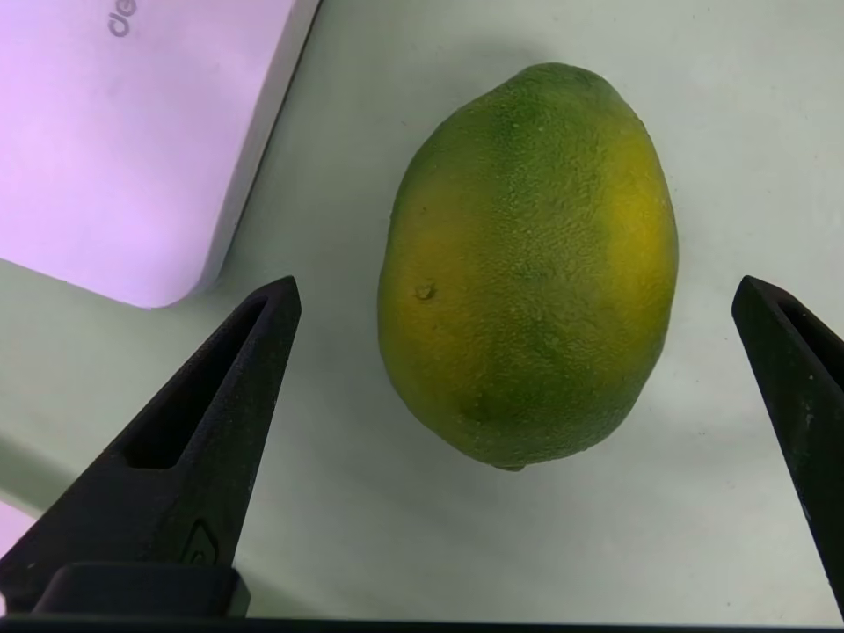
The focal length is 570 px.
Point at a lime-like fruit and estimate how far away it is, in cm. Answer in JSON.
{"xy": [527, 264], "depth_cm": 9.5}
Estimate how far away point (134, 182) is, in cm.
12.2
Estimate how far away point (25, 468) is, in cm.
15.3
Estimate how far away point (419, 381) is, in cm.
10.9
